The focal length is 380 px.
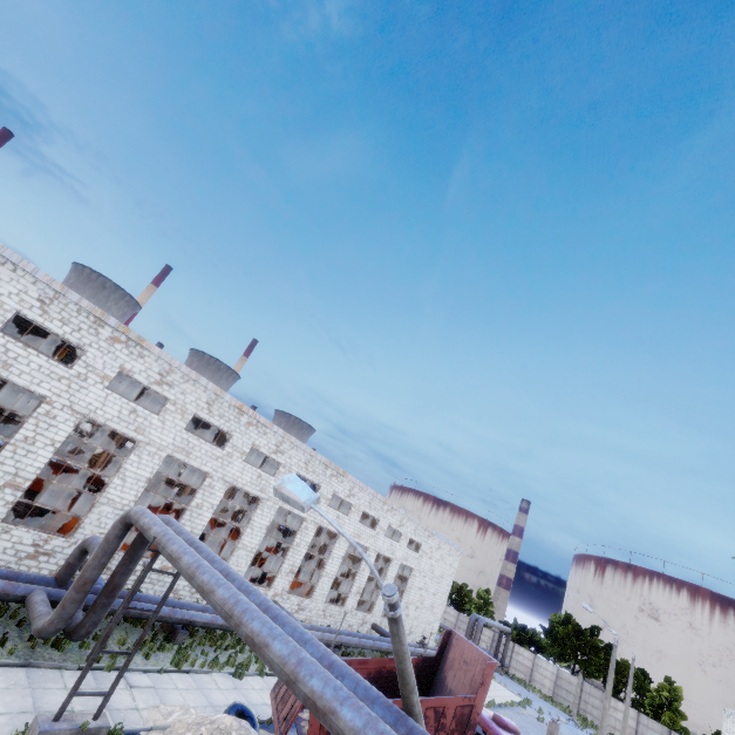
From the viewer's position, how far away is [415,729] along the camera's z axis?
20.1 feet

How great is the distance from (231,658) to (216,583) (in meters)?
12.6

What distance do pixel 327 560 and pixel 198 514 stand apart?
12761 mm

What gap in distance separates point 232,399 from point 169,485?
43772 millimetres

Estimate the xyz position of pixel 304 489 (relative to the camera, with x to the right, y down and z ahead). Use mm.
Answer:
(-1159, 2241, 6821)

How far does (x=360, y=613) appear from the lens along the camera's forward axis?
110 feet

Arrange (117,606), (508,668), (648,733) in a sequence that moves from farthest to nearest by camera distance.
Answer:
(508,668) → (648,733) → (117,606)

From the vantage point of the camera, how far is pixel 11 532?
51.9 feet

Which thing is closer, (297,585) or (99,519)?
(99,519)

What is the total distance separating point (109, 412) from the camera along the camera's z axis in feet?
59.8

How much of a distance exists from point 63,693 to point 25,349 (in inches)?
500

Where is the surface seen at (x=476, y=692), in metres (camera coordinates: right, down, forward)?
(3.88, 11.61, 13.35)

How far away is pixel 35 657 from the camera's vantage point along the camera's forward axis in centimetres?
1201

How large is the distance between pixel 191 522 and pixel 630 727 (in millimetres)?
57028

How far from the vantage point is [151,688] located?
13.2m

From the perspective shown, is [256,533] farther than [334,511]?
No

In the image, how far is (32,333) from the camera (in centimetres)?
2958

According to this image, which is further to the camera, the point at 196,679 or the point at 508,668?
the point at 508,668

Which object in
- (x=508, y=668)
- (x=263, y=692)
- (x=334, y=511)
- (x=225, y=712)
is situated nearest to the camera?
(x=225, y=712)

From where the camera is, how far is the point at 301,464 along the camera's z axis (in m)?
27.4

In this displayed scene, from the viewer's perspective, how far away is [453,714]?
12492mm

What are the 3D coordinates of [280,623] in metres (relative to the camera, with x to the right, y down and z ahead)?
(-1.95, 5.74, 8.35)

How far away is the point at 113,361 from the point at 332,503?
38688mm
